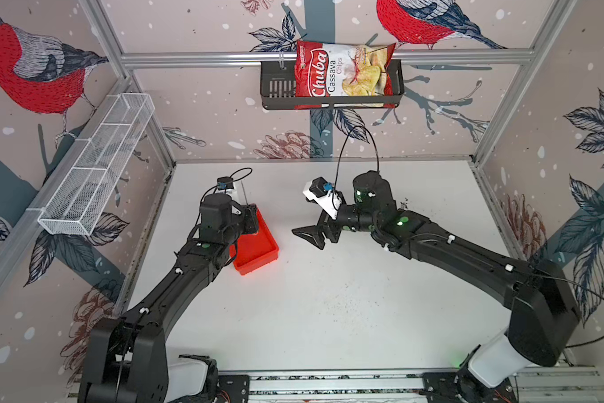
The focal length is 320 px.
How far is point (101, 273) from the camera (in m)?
0.883
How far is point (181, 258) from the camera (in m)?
0.595
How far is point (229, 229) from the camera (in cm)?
72.1
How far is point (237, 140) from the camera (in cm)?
120.8
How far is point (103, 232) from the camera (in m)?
0.892
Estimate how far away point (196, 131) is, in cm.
117.8
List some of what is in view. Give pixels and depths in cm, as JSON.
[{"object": "white wire mesh basket", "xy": [104, 156], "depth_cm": 81.5}]
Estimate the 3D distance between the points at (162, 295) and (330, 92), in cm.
65.3
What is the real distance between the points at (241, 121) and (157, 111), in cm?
28.5
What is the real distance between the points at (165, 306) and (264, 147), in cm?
82.9
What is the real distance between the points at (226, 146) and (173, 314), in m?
0.826
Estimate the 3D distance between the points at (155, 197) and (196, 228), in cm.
61.7
